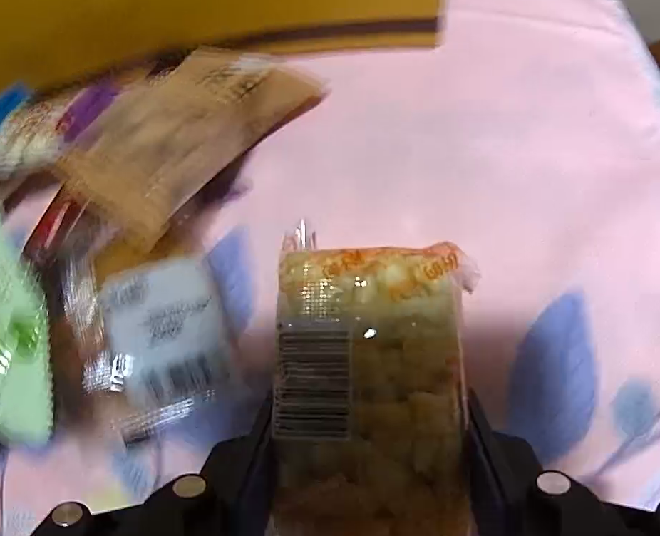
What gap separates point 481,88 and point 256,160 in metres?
0.099

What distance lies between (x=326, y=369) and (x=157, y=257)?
2.54 inches

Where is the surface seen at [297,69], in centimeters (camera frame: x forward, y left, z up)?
(18.6, 1.6, 9.1)

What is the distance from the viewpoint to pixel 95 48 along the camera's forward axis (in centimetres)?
17.1

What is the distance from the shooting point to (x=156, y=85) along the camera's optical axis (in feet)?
0.466

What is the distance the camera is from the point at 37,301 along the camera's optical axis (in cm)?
11.9

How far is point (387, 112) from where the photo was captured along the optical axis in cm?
16.8

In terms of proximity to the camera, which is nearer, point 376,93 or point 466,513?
point 466,513

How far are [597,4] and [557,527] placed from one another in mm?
263

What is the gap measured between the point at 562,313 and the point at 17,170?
22.0 centimetres

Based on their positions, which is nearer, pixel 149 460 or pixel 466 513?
pixel 466 513

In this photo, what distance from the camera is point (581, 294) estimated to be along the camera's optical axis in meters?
0.128

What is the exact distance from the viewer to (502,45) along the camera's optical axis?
0.178 metres

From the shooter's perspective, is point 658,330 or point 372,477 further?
point 658,330

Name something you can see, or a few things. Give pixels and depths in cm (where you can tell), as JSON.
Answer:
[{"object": "pink leaf-print cloth", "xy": [521, 125], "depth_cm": 15.8}, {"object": "clear snack packet", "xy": [370, 388]}]

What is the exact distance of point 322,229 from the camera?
0.151 metres

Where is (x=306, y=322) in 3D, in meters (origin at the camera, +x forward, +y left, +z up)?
(0.111, 0.006, -0.014)

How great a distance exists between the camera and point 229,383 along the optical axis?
13.3 cm
